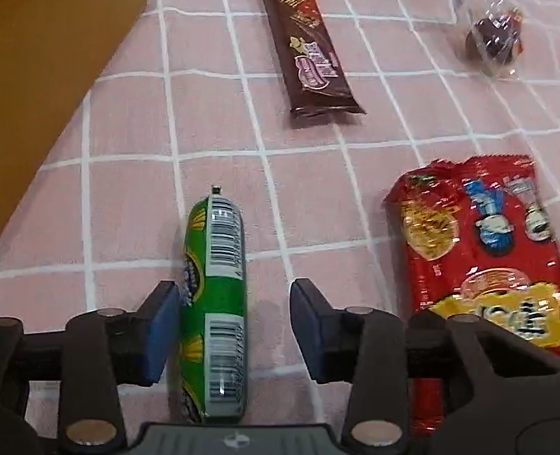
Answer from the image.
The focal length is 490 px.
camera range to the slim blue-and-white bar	Not in this picture
brown chocolate bar visible	Yes
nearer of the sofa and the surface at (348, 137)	Can't see any sofa
green sausage stick (x, y)	(213, 314)
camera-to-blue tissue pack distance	Not visible
